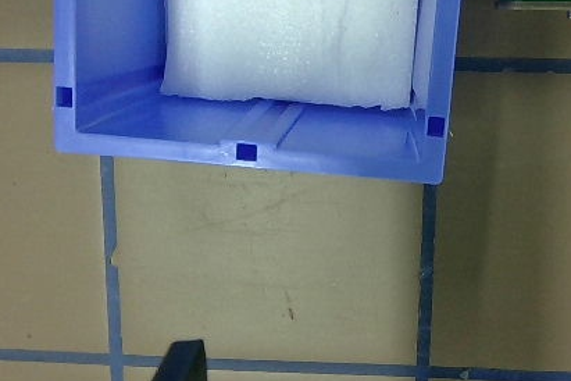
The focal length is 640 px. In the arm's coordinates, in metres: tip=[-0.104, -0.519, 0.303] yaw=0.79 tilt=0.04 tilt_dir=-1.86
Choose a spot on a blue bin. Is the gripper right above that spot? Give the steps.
Blue bin: pixel (111, 110)
Spot straight below the gripper: (383, 145)
Offset right in the image ≈ -0.153 m
Offset up in the image ≈ 0.040 m
Image right, in the arm's axes = (cos(yaw), sin(yaw)) = (cos(0.79), sin(0.79)) = (0.704, 0.710)
Image up, in the arm's axes = (-sin(yaw), cos(yaw)) = (-0.710, 0.704)
Move = offset right × image right + offset up × image up = -0.153 × (0.704, 0.710) + 0.040 × (-0.710, 0.704) = (-0.136, -0.080) m
Target = tip + move = (-0.104, -0.519) + (-0.136, -0.080) = (-0.240, -0.599) m
Length of the move = √((-0.136)² + (-0.080)²) = 0.158 m
Lined up (within 0.02 m)? 0.158 ≥ 0.02, so no
